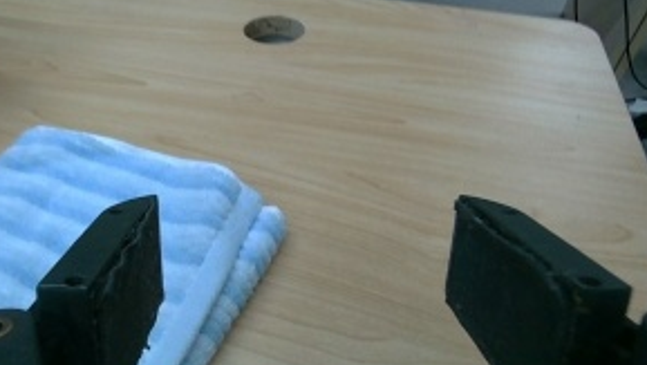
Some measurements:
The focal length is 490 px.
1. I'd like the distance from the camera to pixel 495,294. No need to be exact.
8 cm
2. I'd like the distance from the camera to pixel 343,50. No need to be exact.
37 cm
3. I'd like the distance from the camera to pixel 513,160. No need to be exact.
29 cm
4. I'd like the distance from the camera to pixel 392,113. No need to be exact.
32 cm
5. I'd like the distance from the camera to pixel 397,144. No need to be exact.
29 cm
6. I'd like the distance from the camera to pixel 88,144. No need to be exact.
24 cm
